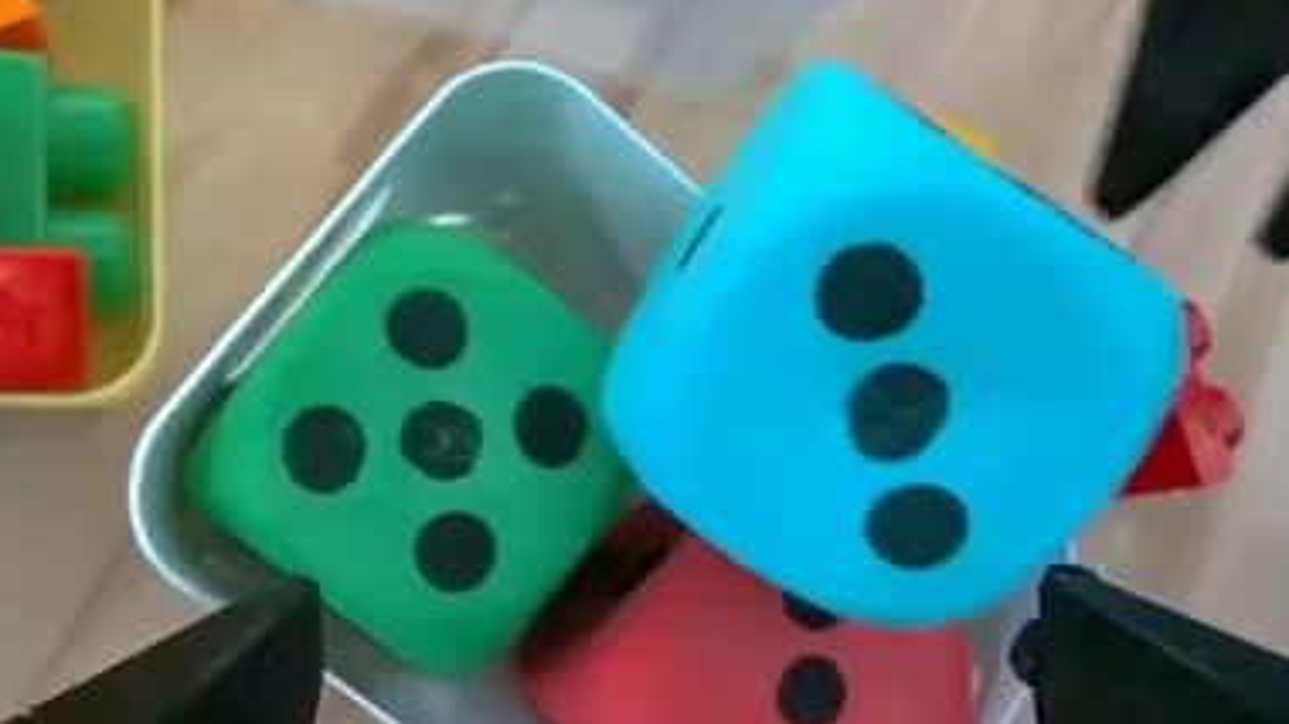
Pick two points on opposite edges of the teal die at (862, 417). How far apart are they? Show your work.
Real size ~ 7.9 cm
Opposite edges: (758, 572), (1021, 184)
Apparent size = sqrt((1021 - 758)**2 + (572 - 184)**2) = 469 px
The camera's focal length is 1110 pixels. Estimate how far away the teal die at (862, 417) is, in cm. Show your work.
Depth = focal length * real size / apparent size = 1110 * 7.9 / 469 = 18.7 cm
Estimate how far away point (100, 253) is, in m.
0.268
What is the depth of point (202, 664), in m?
0.083
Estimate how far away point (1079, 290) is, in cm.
17.6
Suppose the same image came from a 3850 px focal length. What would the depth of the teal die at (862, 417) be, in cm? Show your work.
Depth = focal length * real size / apparent size = 3850 * 7.9 / 469 = 64.9 cm
